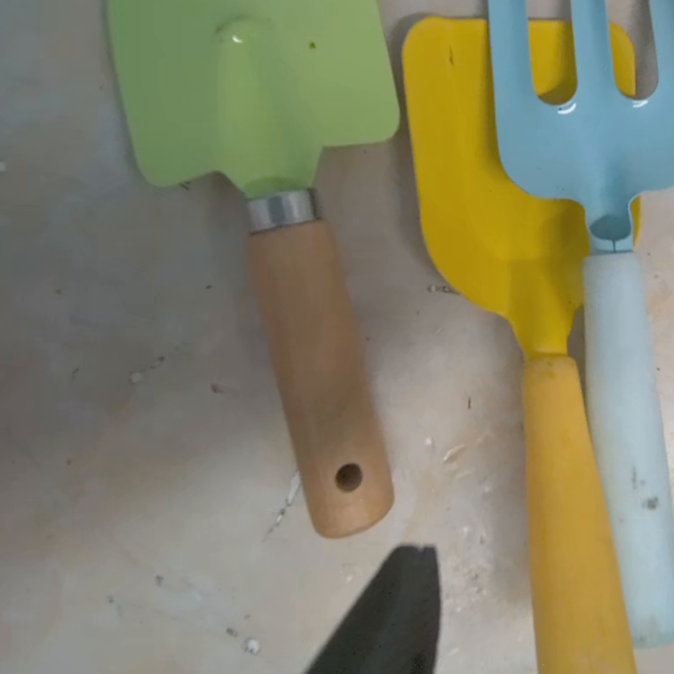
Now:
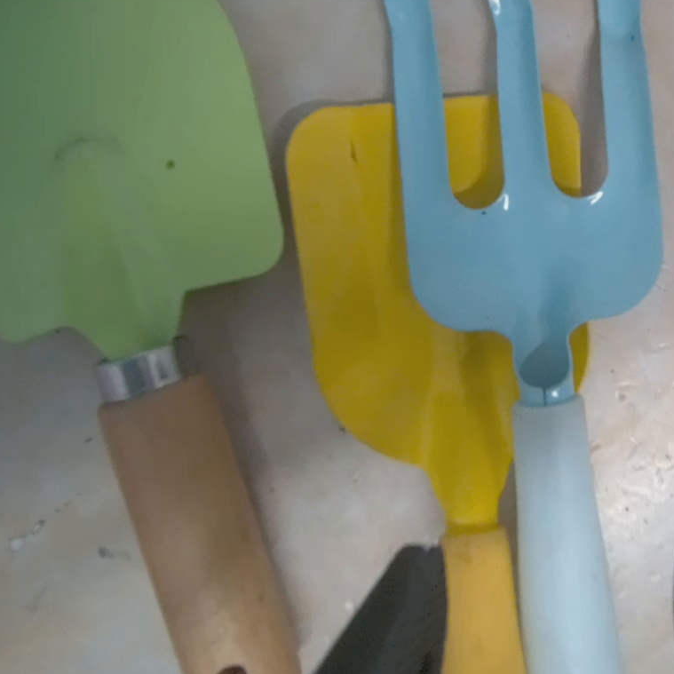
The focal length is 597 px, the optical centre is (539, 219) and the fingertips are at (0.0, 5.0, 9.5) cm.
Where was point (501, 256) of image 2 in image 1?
[573, 143]
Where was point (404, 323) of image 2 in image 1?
[494, 192]
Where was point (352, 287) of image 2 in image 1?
[447, 162]
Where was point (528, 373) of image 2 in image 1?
[598, 231]
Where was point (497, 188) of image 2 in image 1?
[571, 92]
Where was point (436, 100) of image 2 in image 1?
[523, 21]
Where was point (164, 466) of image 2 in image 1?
[302, 287]
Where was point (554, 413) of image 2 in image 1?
[621, 259]
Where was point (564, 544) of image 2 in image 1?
[629, 363]
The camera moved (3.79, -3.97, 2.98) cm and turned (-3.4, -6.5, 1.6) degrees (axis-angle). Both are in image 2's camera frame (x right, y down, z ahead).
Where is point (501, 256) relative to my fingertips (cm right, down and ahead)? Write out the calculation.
Same point in image 1: (573, 143)
Lens distortion: small
With the camera's turn undone = (573, 143) rotated by (3.4, 6.5, -1.6) degrees = (640, 104)
Disparity in y = 104 - 256 = -152 px
Pixels from centre = 104 - 219 = -115 px
Depth = (focal length * move down - pixels from centre * move ahead) / disparity = (597 * (-3.97) - (-115) * 2.98) / (-152) = (-2370.09 - (-342.7)) / (-152) = -2027.39 / (-152) = 13.3 cm
Right of the camera = (x - centre x) * depth / focal length = (501 - 539) * 13.3 / 597 = -0.8 cm
Down from the camera = (y - centre y) * depth / focal length = (256 - 219) * 13.3 / 597 = 0.8 cm
Offset = (right, down, depth) - fingertips = (-0.8, 0.8, 13.3) - (0.0, 5.0, 9.5) = (-0.8, -4.2, 3.8) cm
Is that point where the fingertips would close? no
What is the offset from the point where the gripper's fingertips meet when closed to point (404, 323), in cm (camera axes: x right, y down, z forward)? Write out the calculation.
Same point in image 1: (494, 192)
Lens distortion: small
With the camera's turn undone = (494, 192) rotated by (3.4, 6.5, -1.6) degrees = (561, 157)
Disparity in y = 157 - 323 = -166 px
Pixels from centre = 157 - 219 = -62 px
Depth = (focal length * move down - pixels from centre * move ahead) / disparity = (597 * (-3.97) - (-62) * 2.98) / (-166) = (-2370.09 - (-184.76)) / (-166) = -2185.33 / (-166) = 13.2 cm
Right of the camera: about -3.0 cm
Down from the camera: about 2.1 cm
Offset = (right, down, depth) - fingertips = (-3.0, 2.1, 13.2) - (0.0, 5.0, 9.5) = (-3.0, -2.9, 3.7) cm
Is that point where the fingertips would close? no
